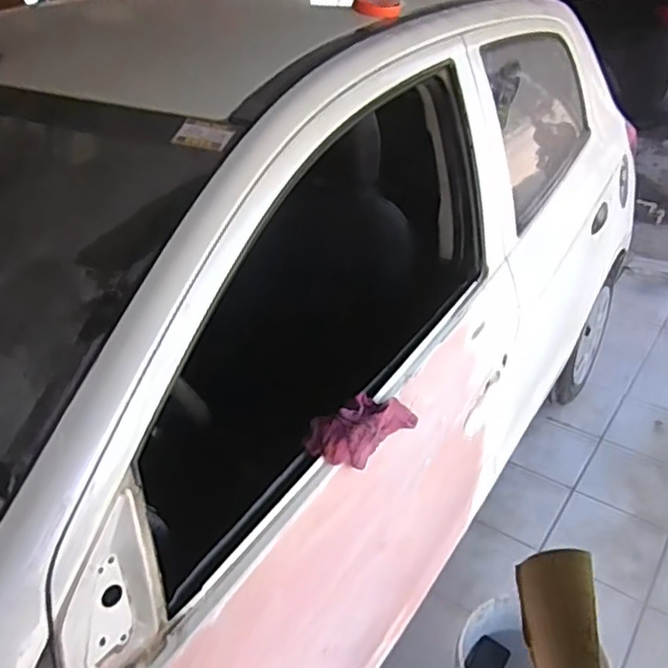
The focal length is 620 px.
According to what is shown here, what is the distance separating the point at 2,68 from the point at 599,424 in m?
2.165

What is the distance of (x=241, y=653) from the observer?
763 mm

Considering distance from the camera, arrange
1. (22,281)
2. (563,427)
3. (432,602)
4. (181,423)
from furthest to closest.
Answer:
1. (563,427)
2. (432,602)
3. (181,423)
4. (22,281)

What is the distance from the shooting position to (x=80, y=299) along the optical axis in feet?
2.201

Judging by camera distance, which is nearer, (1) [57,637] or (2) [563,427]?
(1) [57,637]

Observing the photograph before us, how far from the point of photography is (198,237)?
702 mm

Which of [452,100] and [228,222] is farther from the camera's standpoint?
[452,100]

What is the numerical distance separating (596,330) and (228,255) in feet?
6.547

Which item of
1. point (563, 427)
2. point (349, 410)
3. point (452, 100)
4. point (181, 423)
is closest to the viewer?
point (349, 410)

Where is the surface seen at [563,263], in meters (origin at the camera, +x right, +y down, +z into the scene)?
(0.597, -0.184, 1.607)

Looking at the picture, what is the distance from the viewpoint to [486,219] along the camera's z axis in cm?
121.7

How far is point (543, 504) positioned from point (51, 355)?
1.833 metres

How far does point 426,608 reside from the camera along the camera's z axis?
1.641 meters

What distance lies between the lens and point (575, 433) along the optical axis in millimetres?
2285

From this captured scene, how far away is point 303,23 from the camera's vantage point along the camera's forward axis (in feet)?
7.750

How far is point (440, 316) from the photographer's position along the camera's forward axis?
1127 millimetres

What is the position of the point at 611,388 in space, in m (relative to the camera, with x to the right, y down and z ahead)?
(1.119, 0.219, 2.483)

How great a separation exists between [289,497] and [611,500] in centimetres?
158.1

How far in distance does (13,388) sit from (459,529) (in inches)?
40.80

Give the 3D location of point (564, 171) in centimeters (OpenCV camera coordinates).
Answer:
(61.3, -43.1, 163.8)

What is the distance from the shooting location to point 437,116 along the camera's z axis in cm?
121.2

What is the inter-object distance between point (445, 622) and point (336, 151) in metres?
1.223

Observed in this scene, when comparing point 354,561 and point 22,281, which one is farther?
point 354,561
